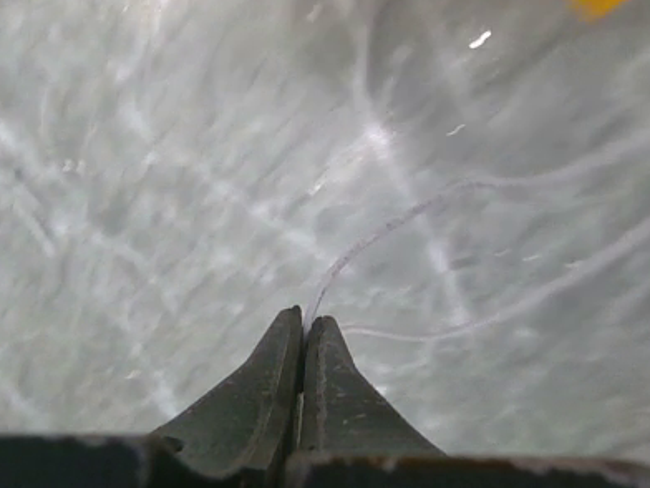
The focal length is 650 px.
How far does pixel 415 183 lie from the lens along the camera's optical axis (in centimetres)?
22.1

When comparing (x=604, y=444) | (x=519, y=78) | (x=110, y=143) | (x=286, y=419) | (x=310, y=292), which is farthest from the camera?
(x=604, y=444)

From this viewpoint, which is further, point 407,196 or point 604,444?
point 604,444

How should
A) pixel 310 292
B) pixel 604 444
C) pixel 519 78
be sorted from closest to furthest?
pixel 519 78
pixel 310 292
pixel 604 444

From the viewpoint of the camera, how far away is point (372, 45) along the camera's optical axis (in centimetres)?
19.8

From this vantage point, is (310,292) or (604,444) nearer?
(310,292)

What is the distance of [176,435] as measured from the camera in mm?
78

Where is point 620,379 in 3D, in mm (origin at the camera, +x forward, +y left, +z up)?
(258, -119, -55)

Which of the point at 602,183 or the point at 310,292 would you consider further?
the point at 310,292

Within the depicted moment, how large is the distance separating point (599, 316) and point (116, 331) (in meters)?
0.190

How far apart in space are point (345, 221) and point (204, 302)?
6.7 cm

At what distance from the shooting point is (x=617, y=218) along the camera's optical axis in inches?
8.70

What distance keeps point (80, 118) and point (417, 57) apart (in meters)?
0.113

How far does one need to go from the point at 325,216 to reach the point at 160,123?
2.53 inches

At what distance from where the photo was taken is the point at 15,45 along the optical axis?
8.14 inches

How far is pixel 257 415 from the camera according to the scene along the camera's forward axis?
3.35 inches

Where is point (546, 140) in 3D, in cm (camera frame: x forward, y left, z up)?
(20.9, -7.2, 3.4)

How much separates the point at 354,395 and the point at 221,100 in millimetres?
141

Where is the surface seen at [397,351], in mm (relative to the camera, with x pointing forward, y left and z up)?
(259, -29, -43)

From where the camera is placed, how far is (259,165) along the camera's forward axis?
22.2 cm

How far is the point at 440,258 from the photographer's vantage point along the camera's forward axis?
235 millimetres

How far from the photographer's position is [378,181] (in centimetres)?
22.1

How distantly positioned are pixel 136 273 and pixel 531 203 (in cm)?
14.7
